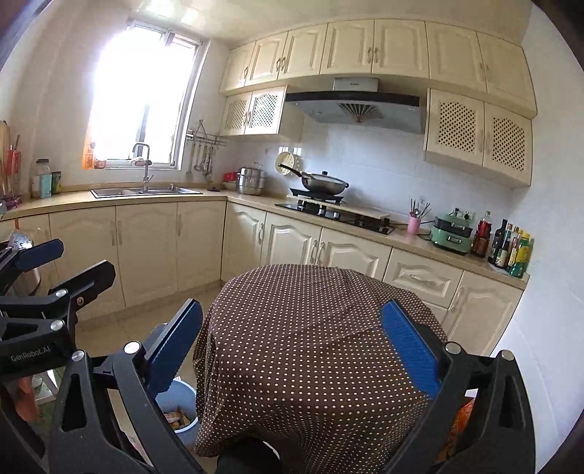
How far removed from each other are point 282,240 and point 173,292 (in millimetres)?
892

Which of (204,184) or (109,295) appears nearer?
(109,295)

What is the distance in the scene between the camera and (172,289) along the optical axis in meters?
1.443

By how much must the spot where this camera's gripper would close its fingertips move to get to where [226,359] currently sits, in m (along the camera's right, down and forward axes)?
(-0.106, 0.161, 0.186)

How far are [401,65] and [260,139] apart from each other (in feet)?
4.806

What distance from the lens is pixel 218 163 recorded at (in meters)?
2.129

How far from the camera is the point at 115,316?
1.063m

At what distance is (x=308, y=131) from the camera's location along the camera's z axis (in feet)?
6.092

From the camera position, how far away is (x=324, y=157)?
180.8cm

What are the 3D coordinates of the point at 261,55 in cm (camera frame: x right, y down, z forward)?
(-26.5, -162.0, 151.0)

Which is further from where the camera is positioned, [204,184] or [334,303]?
[204,184]

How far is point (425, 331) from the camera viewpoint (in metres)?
0.080

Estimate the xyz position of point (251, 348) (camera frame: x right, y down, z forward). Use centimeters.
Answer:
(-6.8, 18.8, 34.5)

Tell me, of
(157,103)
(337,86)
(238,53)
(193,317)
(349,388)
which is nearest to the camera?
(193,317)

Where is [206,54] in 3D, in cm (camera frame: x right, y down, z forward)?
(-82.6, -179.4, 153.8)

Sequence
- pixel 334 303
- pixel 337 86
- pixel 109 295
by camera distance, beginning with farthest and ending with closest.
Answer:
pixel 337 86, pixel 109 295, pixel 334 303

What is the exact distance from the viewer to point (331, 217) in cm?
134.4

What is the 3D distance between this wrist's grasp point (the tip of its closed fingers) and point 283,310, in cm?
37.5

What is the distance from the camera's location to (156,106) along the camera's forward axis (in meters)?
1.503

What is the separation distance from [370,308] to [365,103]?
1.177 metres

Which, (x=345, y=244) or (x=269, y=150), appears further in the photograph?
(x=269, y=150)

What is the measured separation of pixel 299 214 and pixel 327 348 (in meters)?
1.021

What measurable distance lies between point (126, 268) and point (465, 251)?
6.406ft

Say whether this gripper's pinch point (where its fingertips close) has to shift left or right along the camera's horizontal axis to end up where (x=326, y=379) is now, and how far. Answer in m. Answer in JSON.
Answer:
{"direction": "right", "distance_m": 0.054}

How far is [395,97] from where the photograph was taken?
986mm

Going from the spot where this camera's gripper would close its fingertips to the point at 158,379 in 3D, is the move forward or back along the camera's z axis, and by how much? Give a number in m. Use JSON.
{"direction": "back", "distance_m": 0.064}

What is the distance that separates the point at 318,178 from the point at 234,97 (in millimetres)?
1320
